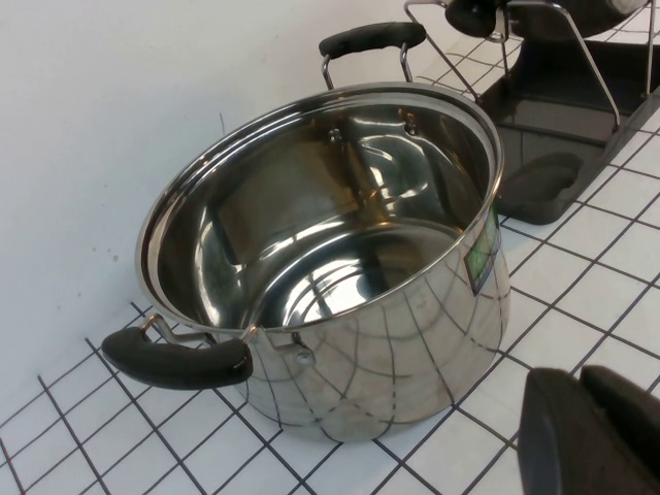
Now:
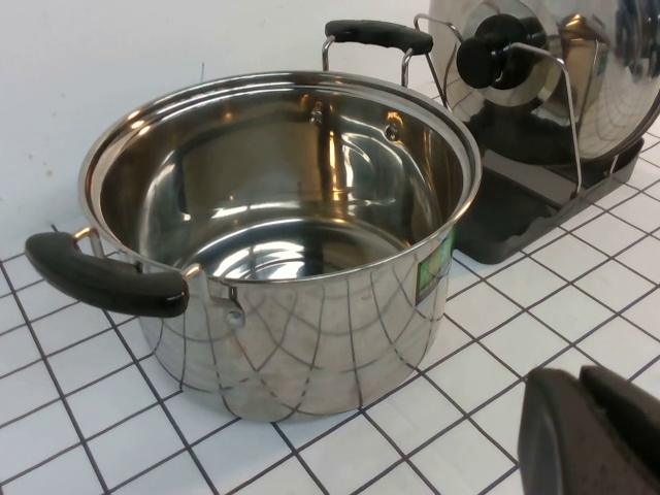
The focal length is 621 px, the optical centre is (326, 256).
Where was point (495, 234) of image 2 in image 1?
[545, 191]
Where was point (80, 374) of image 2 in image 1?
[191, 436]
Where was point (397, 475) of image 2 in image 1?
[505, 462]
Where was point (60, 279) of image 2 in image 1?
[138, 373]
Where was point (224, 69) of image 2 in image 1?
[240, 113]
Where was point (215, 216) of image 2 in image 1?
[265, 256]
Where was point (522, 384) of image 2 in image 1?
[609, 338]
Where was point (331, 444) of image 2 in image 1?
[434, 447]
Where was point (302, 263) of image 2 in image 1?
[362, 275]
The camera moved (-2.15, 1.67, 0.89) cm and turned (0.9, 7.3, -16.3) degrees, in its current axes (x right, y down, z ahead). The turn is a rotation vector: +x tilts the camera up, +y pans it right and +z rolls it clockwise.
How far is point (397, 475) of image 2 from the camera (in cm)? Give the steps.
Same point in image 1: (505, 462)
Lens distortion: small
With the camera's turn undone = (505, 462) rotated by (-0.9, -7.3, 16.3) degrees = (359, 498)
Shift in x = 359 - 397 = -38 px
Pixels from centre = 359 - 326 = 33 px
Depth = (focal length * move right - pixels from centre * move ahead) / shift = (621 * (-2.15) - 33 * 0.89) / (-38) = (-1335.15 - 29.37) / (-38) = -1364.52 / (-38) = 35.9 cm
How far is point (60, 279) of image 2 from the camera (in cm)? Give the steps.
Same point in image 1: (138, 373)
Lens distortion: small
With the camera's turn undone = (138, 373) rotated by (-0.9, -7.3, 16.3) degrees = (19, 317)
Shift in x = 19 - 60 = -41 px
Pixels from centre = 19 - 326 = -307 px
Depth = (focal length * move right - pixels from centre * move ahead) / shift = (621 * (-2.15) - (-307) * 0.89) / (-41) = (-1335.15 - (-273.23)) / (-41) = -1061.92 / (-41) = 25.9 cm
